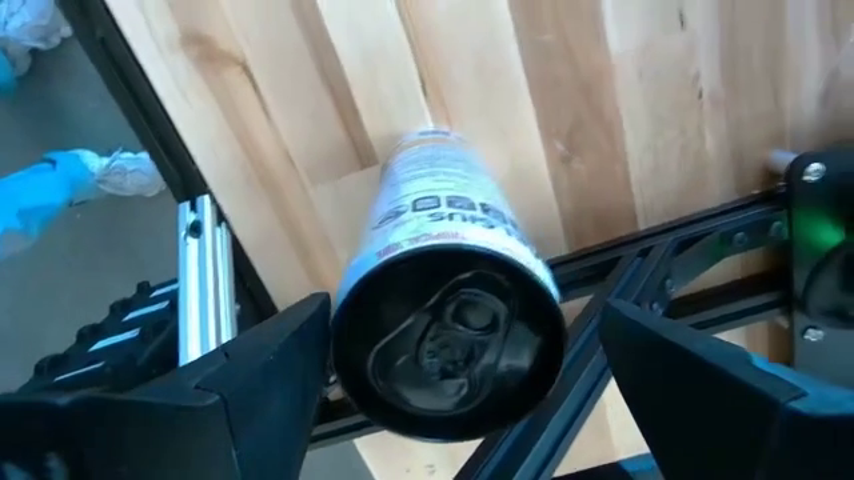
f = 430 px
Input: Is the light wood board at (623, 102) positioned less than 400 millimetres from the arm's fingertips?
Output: Yes
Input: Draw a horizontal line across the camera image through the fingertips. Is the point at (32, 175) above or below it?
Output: Above
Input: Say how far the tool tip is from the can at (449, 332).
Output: 1.3 centimetres
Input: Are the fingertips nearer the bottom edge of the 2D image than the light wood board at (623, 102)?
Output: Yes
